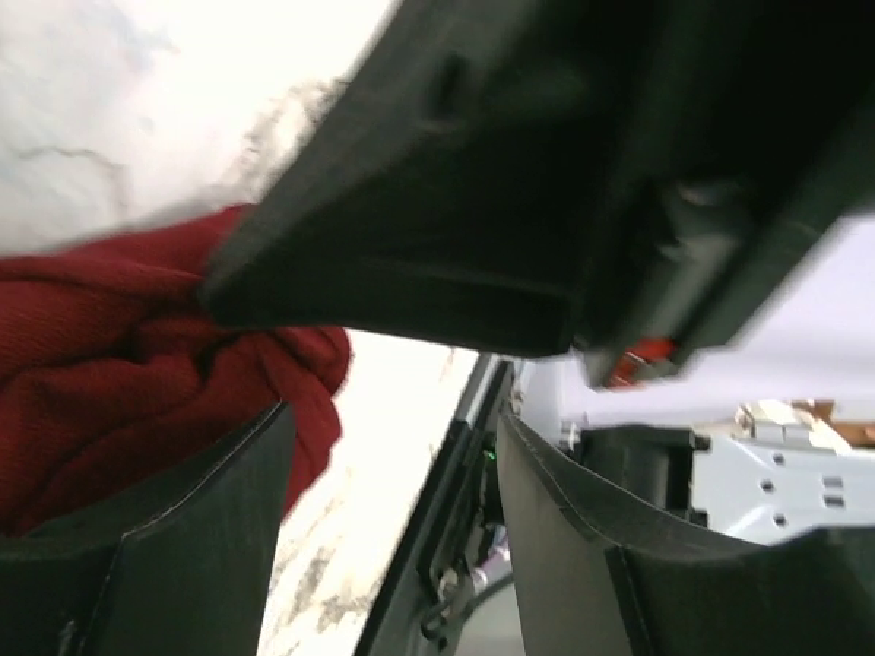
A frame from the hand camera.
Give the horizontal offset in the image from the fingertips to the cloth at 91,373. Answer: Estimate: 0.059m left.
